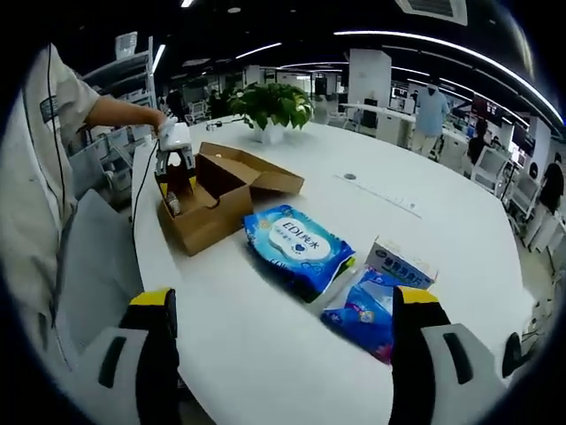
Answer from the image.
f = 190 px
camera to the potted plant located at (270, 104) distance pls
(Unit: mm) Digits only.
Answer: 684
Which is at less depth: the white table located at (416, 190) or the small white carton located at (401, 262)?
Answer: small white carton
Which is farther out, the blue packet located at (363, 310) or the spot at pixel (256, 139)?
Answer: spot at pixel (256, 139)
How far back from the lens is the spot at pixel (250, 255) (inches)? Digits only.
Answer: 12.6
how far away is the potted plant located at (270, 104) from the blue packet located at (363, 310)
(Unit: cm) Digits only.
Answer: 76.0
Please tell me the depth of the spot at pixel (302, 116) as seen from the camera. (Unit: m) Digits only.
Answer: 0.724
